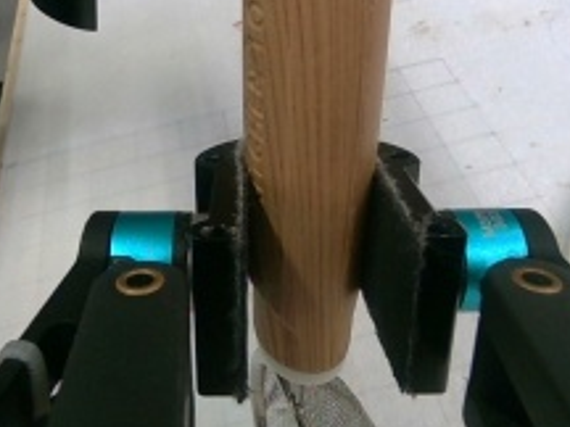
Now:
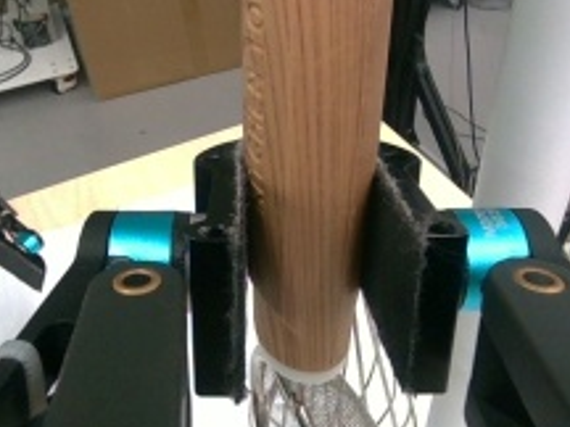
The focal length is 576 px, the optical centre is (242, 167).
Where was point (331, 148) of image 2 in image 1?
moved
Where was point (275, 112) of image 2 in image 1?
moved
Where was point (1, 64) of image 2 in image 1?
out of view
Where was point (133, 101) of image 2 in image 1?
out of view
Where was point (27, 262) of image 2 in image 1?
out of view
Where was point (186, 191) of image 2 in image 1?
out of view
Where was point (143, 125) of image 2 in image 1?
out of view
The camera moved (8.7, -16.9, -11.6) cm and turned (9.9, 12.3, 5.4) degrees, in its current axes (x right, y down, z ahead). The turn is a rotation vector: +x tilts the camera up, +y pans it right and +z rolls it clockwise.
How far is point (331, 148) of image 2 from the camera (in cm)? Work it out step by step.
In image 1: it moved, so can't triangulate
Depth ≈ 8.8 cm
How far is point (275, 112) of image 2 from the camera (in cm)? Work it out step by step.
In image 1: it moved, so can't triangulate
Depth ≈ 8.7 cm
